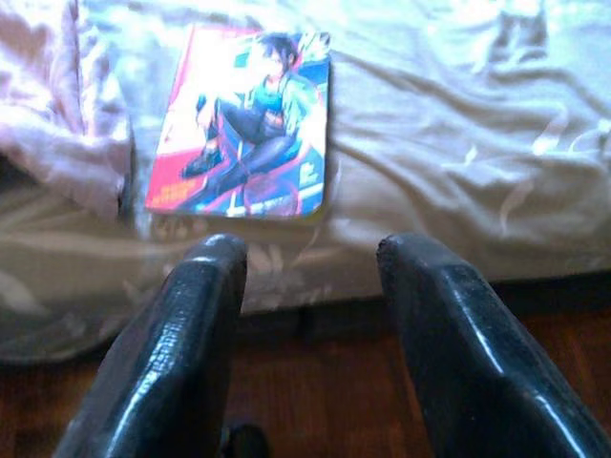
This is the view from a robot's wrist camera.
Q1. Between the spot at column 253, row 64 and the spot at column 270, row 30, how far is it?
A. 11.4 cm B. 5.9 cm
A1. B. 5.9 cm

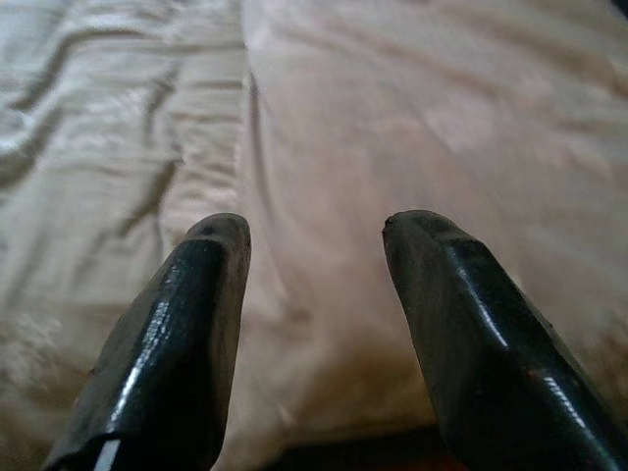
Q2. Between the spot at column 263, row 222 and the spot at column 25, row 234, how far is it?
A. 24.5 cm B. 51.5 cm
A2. A. 24.5 cm

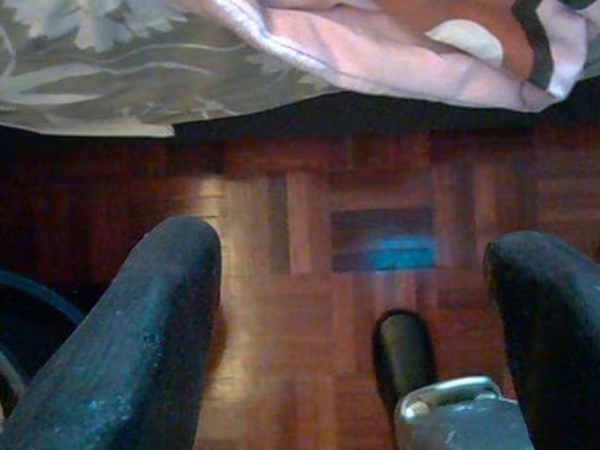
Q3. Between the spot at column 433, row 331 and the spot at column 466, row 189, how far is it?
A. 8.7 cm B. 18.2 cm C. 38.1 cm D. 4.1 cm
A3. B. 18.2 cm

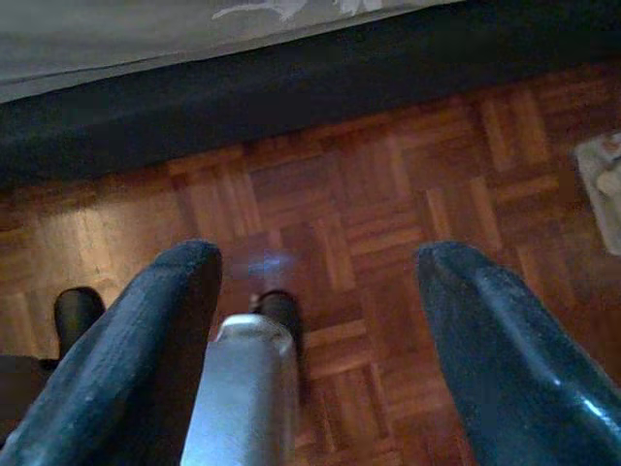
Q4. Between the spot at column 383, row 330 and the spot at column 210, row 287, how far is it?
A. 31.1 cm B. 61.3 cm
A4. B. 61.3 cm

